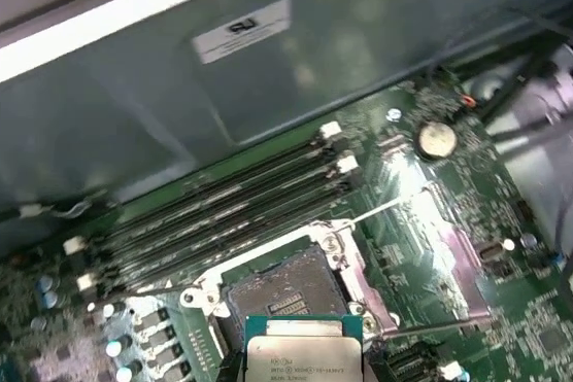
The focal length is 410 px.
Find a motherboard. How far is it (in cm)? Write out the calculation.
Position in the image: (380, 211)
Edge pixels: (12, 255), (558, 263)
Size in the image = √((558 − 12)² + (263 − 255)²) = 546 px
Actual size ≈ 30.4 cm
Distance from the camera = focal length × actual size ÷ size in the image = 410 × 30.4 ÷ 546 = 22.8 cm
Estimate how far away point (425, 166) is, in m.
0.230
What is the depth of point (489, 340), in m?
0.217
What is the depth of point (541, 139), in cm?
24.5
